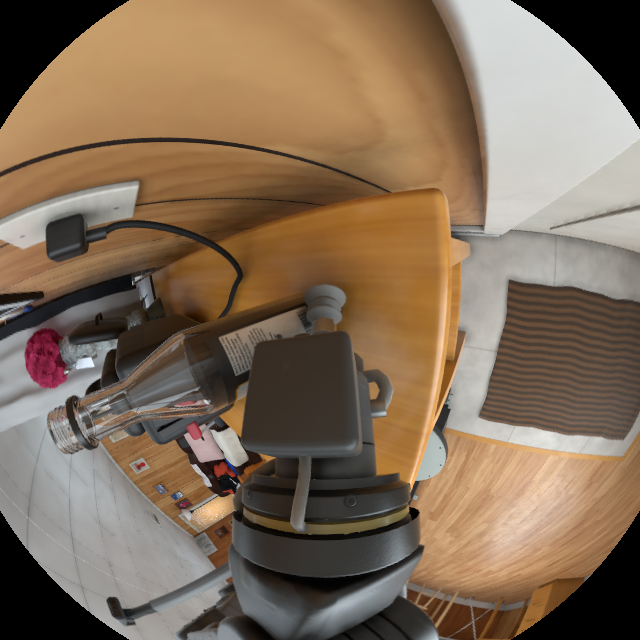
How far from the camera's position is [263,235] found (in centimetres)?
18.1

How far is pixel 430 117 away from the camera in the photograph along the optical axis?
0.219ft

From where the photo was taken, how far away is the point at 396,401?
141mm

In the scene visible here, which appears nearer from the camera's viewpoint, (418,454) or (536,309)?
(418,454)

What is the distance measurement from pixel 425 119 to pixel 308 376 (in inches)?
4.95

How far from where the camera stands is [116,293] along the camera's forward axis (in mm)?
606

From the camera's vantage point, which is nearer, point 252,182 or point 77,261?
point 252,182

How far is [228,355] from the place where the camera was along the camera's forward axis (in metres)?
0.097

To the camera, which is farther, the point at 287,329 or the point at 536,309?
the point at 536,309

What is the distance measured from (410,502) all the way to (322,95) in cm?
184.6

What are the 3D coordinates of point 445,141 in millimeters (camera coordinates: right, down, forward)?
(75, -106, 88)

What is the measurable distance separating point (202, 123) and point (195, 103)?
0.016 m

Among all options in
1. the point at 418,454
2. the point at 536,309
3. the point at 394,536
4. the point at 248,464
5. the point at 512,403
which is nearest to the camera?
the point at 394,536

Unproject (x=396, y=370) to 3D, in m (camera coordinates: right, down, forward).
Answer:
(0.049, 0.032, 0.135)

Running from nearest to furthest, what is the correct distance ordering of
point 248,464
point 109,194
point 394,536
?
point 394,536
point 109,194
point 248,464

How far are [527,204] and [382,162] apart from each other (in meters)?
0.160

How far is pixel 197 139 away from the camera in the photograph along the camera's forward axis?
2.90 inches

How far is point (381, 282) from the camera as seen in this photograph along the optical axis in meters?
0.125

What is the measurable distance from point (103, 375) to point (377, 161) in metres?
0.411

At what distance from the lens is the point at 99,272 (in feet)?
1.296

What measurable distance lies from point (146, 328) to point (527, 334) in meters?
1.095

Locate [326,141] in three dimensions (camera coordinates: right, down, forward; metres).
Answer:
(0.004, -0.102, 0.100)

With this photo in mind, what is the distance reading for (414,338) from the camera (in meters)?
0.121
